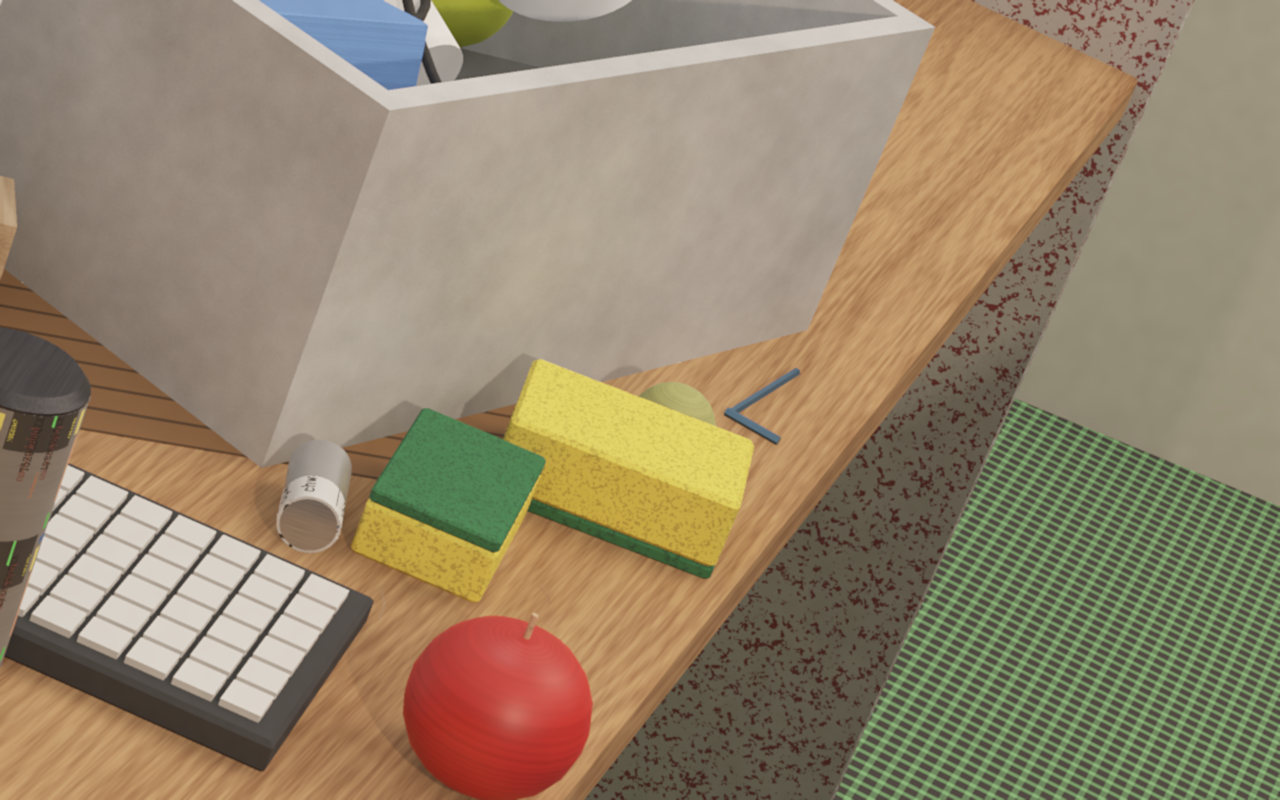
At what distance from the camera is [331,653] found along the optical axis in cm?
148.6

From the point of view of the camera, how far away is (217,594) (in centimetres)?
148.8

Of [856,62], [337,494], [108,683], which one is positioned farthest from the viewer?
[856,62]

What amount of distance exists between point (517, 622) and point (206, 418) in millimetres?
239

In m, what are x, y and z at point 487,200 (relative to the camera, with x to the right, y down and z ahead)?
(-0.064, -0.084, 1.641)

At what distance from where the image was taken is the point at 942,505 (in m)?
2.583

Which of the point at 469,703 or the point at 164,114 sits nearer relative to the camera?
the point at 469,703

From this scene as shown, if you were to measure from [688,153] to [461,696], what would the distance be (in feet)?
1.311

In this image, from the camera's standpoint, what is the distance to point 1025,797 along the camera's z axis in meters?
3.582

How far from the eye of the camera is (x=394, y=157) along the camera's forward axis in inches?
61.78

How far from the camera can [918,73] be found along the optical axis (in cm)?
231.3

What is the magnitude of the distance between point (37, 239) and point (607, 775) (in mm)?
1129

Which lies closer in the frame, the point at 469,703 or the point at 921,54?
the point at 469,703

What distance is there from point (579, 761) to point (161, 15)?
36.0cm

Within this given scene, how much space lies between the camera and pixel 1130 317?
429.3 cm

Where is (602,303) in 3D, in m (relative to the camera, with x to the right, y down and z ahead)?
(-0.017, -0.043, 1.763)

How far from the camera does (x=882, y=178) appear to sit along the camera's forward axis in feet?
7.044
